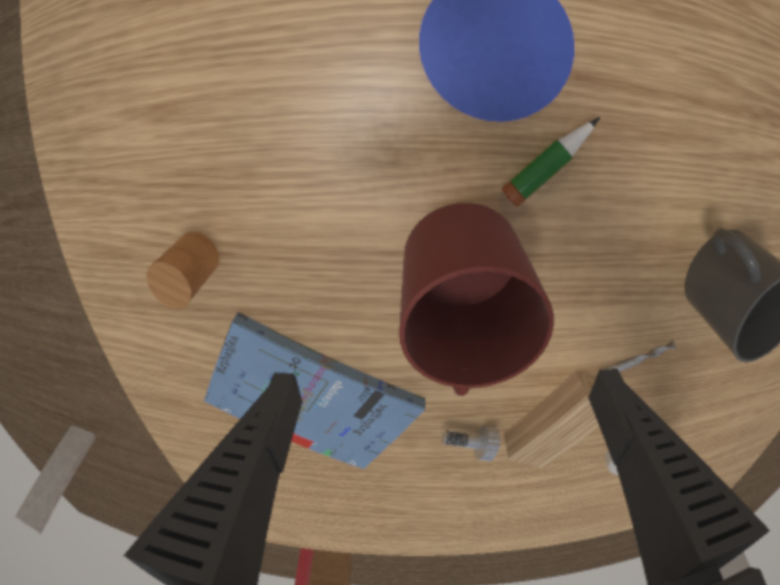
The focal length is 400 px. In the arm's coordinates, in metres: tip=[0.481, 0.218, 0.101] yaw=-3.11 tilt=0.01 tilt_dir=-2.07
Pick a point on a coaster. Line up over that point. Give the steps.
Coaster: pixel (497, 44)
Spot straight below the gripper: (431, 193)
Error right in the image ≈ 0.041 m
Error up in the image ≈ 0.106 m
Image right, in the arm's axes = (cos(yaw), sin(yaw)) = (cos(-3.11), sin(-3.11)) = (-1.000, -0.032)
Image up, in the arm's axes = (-sin(yaw), cos(yaw)) = (0.032, -1.000)
Move = error right × image right + error up × image up = 0.041 × (-1.000, -0.032) + 0.106 × (0.032, -1.000) = (-0.038, -0.107) m
New position = tip + move = (0.481, 0.218) + (-0.038, -0.107) = (0.443, 0.111) m
Distance to move = √((-0.038)² + (-0.107)²) = 0.114 m
Lined up to begin with (within 0.02 m)? 0.114 ≥ 0.02, so no
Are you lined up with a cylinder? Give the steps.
Cylinder: pixel (183, 270)
Spot straight below the gripper: (431, 193)
Error right in the image ≈ -0.178 m
Error up in the image ≈ -0.038 m
Image right, in the arm's axes = (cos(yaw), sin(yaw)) = (cos(-3.11), sin(-3.11)) = (-1.000, -0.032)
Image up, in the arm's axes = (-sin(yaw), cos(yaw)) = (0.032, -1.000)
Move = error right × image right + error up × image up = -0.178 × (-1.000, -0.032) + (-0.038) × (0.032, -1.000) = (0.177, 0.044) m
New position = tip + move = (0.481, 0.218) + (0.177, 0.044) = (0.658, 0.262) m
Distance to move = √(0.177² + 0.044²) = 0.182 m
Lined up (within 0.02 m)? 0.182 ≥ 0.02, so no
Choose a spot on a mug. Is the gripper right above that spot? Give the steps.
Mug: pixel (471, 309)
Spot straight below the gripper: (431, 193)
Error right in the image ≈ 0.034 m
Error up in the image ≈ -0.093 m
Image right, in the arm's axes = (cos(yaw), sin(yaw)) = (cos(-3.11), sin(-3.11)) = (-1.000, -0.032)
Image up, in the arm's axes = (-sin(yaw), cos(yaw)) = (0.032, -1.000)
Move = error right × image right + error up × image up = 0.034 × (-1.000, -0.032) + (-0.093) × (0.032, -1.000) = (-0.037, 0.092) m
New position = tip + move = (0.481, 0.218) + (-0.037, 0.092) = (0.444, 0.310) m
Distance to move = √((-0.037)² + 0.092²) = 0.099 m
Lined up (within 0.02 m)? 0.099 ≥ 0.02, so no
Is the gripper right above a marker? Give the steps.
Marker: pixel (546, 165)
Spot straight below the gripper: (431, 193)
Error right in the image ≈ 0.077 m
Error up in the image ≈ 0.027 m
Image right, in the arm's axes = (cos(yaw), sin(yaw)) = (cos(-3.11), sin(-3.11)) = (-1.000, -0.032)
Image up, in the arm's axes = (-sin(yaw), cos(yaw)) = (0.032, -1.000)
Move = error right × image right + error up × image up = 0.077 × (-1.000, -0.032) + 0.027 × (0.032, -1.000) = (-0.076, -0.029) m
New position = tip + move = (0.481, 0.218) + (-0.076, -0.029) = (0.405, 0.189) m
Distance to move = √((-0.076)² + (-0.029)²) = 0.081 m
Lined up (within 0.02 m)? 0.081 ≥ 0.02, so no
